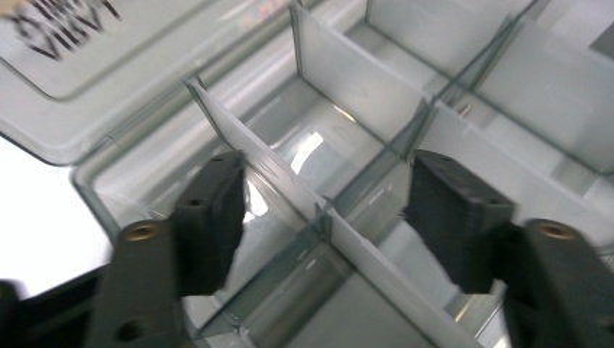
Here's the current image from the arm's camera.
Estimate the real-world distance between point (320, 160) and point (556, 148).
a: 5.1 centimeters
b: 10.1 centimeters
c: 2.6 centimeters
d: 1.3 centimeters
b
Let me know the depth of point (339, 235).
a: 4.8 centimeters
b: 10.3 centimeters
b
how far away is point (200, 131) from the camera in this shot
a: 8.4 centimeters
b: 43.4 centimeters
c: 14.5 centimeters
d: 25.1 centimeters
c
